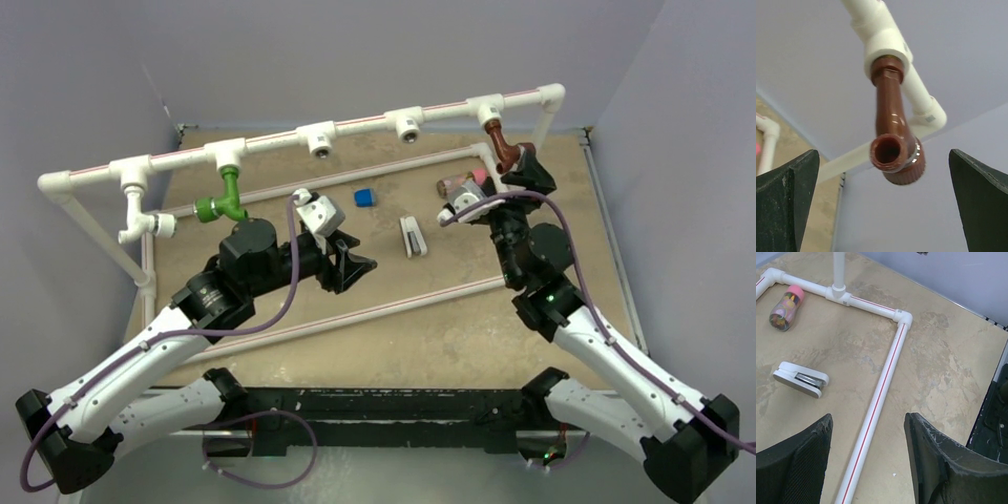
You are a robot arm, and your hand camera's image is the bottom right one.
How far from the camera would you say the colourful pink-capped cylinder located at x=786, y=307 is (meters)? 0.509
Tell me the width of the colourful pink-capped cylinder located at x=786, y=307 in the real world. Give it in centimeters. 4.2
